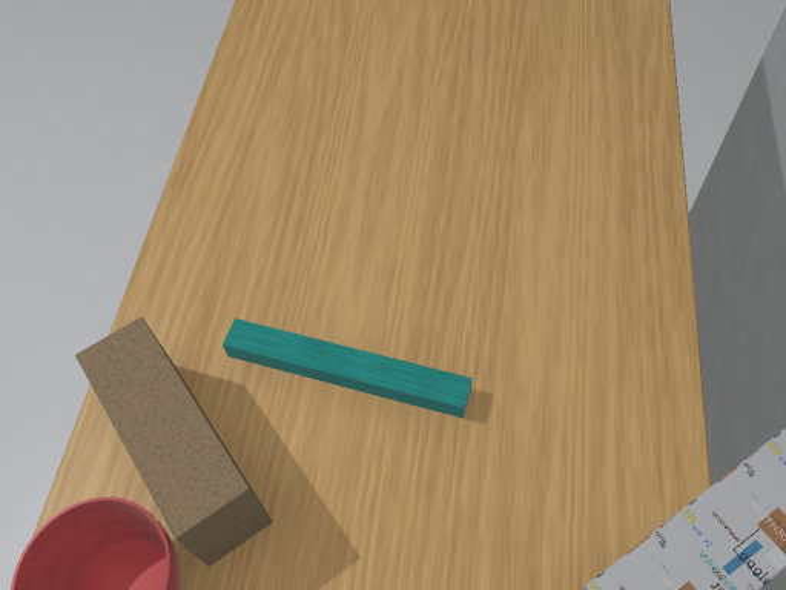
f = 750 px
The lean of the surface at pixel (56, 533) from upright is 5 degrees.
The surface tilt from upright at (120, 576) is 90 degrees.
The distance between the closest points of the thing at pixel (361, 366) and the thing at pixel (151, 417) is 4.4 cm.
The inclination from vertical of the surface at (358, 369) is 90 degrees.
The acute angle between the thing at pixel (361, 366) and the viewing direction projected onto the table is 68 degrees.
